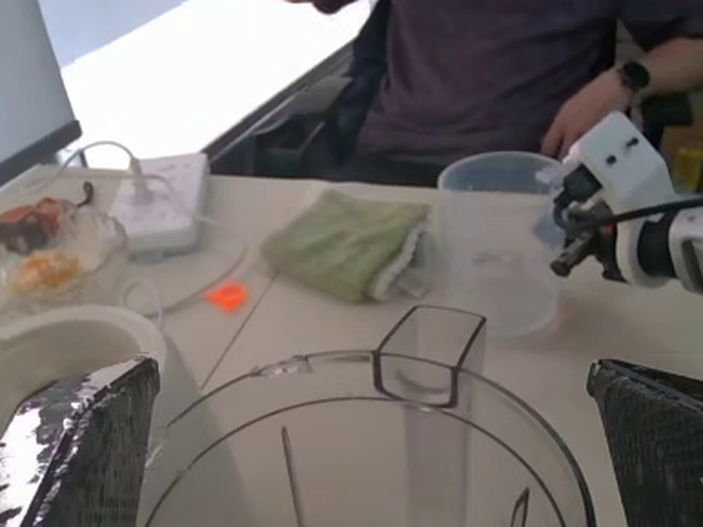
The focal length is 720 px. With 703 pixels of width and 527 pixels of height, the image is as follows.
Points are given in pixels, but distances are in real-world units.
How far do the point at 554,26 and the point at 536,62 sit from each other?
2.14 inches

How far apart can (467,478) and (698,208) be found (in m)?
0.297

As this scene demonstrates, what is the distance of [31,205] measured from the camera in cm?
70.4

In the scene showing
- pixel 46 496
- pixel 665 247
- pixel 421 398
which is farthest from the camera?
pixel 665 247

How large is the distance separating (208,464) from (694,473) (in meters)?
0.190

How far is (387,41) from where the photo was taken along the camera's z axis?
3.951ft

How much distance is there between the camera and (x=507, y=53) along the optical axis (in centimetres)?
108.5

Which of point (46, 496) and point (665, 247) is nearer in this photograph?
point (46, 496)

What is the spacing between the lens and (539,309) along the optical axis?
0.568 metres

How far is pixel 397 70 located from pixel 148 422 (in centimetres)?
112.8

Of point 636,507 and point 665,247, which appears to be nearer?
point 636,507

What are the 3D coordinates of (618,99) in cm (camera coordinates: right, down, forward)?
(35.6, -21.9, 101.2)

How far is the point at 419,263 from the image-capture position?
24.88 inches

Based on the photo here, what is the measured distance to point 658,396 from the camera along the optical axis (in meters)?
0.084

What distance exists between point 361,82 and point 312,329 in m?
0.719

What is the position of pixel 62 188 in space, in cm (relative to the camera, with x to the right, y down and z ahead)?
(-32.8, -8.5, 80.4)

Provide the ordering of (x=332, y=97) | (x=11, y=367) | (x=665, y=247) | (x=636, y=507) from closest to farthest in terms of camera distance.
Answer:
(x=636, y=507) → (x=11, y=367) → (x=665, y=247) → (x=332, y=97)

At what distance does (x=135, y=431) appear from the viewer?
88mm

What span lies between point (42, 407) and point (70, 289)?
567 millimetres

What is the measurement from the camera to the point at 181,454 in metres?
0.227

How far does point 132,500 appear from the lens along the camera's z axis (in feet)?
0.276

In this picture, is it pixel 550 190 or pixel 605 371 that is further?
pixel 550 190

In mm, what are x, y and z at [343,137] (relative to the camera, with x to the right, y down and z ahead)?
(-17, -202, 1185)
